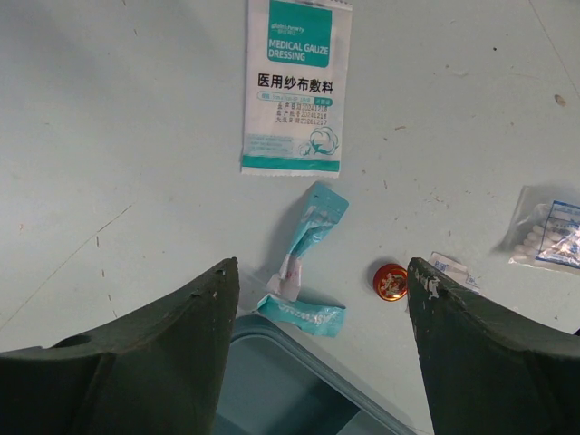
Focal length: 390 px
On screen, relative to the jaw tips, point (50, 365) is lower.
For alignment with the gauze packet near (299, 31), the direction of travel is left.
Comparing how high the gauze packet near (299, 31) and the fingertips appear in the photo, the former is higher.
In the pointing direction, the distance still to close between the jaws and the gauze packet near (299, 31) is 0.140 meters.
